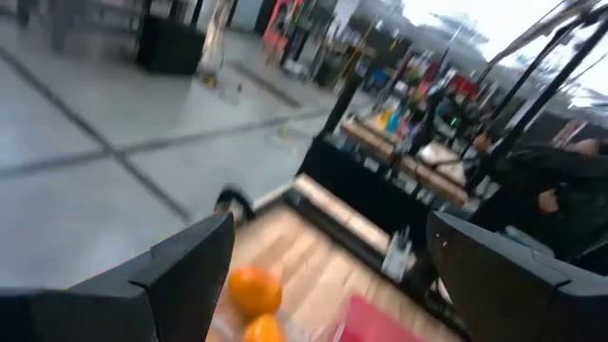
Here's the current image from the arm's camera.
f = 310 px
Prompt: What is the distance between the camera and the surface at (x=499, y=271), in cm? Say it as you would aloud.
Response: seven centimetres

Prompt: Work out how far the surface at (x=493, y=42) is from the camera's viewpoint. Report lengths in cm. Say it as you would aloud.
Response: four hundred twenty-one centimetres

Prompt: If you measured from the camera, how much farther would the surface at (x=174, y=100) be than the surface at (x=220, y=253), in cm? Say it as you would aloud.
Response: two hundred ninety centimetres

Prompt: Can you tell me which is farther away, the surface at (x=454, y=326) or the surface at (x=478, y=285)?
Response: the surface at (x=454, y=326)

Prompt: How far off is the surface at (x=220, y=253) from the surface at (x=493, y=42), in cm? Say it as you would aloud.
Response: five hundred twenty-one centimetres

